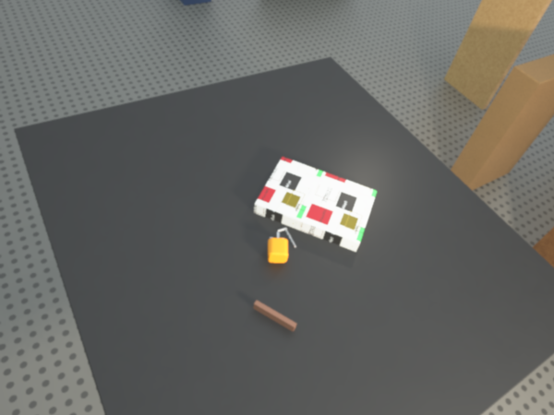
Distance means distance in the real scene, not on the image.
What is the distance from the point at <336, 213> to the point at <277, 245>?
~6.1 in
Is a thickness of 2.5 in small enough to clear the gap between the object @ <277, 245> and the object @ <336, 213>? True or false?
false
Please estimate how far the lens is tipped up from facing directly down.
~39 degrees
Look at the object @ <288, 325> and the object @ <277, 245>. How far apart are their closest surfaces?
~3.6 in
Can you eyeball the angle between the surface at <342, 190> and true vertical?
~90 degrees
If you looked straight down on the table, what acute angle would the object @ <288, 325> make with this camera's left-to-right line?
~30 degrees
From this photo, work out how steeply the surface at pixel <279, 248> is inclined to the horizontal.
~2 degrees
